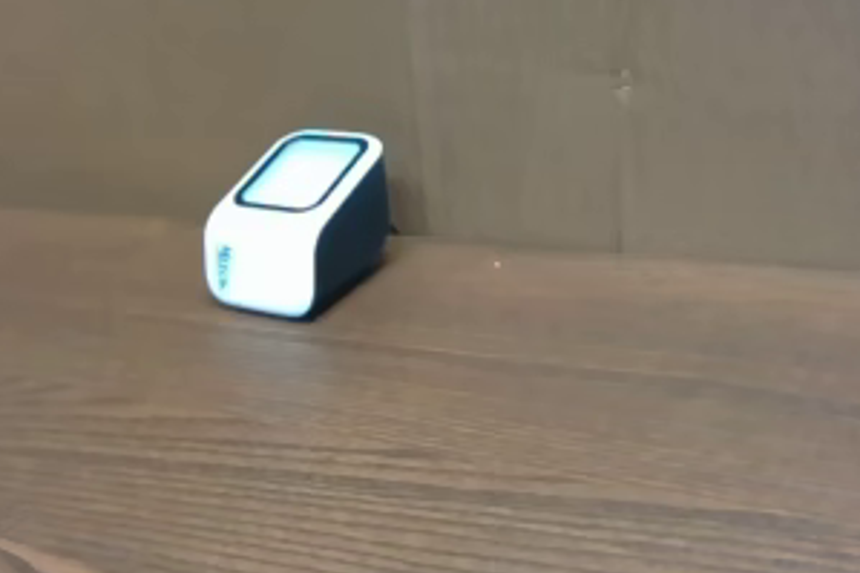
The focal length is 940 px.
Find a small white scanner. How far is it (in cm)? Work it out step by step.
Position in the image: (297, 228)
Endpoints: (208, 224), (389, 224)
Apparent span = 389 − 208 = 181 px
Physical span ≈ 12.3 cm
Distance = focal length × physical span / apparent span = 940 × 12.3 / 181 = 63.9 cm
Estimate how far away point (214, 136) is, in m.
0.766
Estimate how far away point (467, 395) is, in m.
0.497
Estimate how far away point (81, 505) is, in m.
0.443
